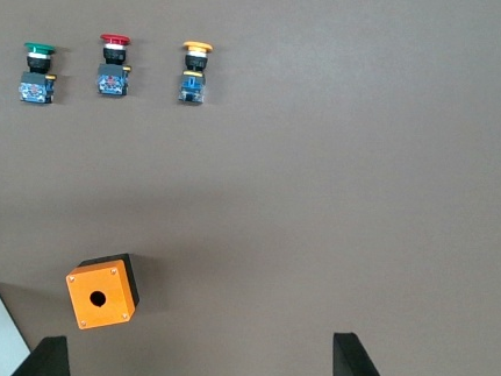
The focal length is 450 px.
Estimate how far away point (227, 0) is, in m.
0.61
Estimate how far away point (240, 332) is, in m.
0.68
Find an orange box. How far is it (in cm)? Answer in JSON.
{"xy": [102, 288], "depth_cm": 60.4}
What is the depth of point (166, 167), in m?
0.64
